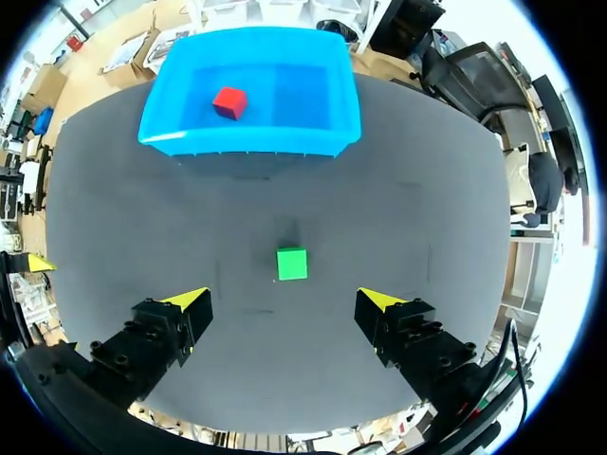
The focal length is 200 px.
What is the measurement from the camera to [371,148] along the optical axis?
0.772 feet

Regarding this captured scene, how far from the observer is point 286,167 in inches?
8.92

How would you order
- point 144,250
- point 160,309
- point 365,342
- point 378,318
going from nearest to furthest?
1. point 160,309
2. point 378,318
3. point 144,250
4. point 365,342

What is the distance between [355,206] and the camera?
232 millimetres

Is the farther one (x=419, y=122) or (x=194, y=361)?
(x=419, y=122)

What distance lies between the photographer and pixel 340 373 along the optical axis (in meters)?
0.23

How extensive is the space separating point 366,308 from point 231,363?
23.2 centimetres

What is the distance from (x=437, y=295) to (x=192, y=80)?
501mm

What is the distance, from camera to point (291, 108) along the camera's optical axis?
0.23 meters

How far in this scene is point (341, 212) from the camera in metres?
0.23

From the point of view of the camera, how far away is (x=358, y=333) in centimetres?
23.2

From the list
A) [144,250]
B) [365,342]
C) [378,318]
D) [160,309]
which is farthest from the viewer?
[365,342]

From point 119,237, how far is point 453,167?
52.9 cm

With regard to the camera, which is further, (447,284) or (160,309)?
(447,284)

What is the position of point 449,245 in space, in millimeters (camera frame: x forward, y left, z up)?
(244, -248, -37)

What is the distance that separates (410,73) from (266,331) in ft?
5.73

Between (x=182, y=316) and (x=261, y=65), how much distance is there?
0.30m

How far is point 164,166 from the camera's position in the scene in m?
0.21

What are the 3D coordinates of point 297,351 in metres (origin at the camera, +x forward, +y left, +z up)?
(0.225, -0.007, -0.171)

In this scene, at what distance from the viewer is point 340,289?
230 mm

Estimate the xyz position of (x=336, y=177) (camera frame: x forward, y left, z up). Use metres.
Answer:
(0.231, -0.052, 0.052)

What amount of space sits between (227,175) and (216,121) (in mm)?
76

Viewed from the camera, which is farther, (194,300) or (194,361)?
(194,361)
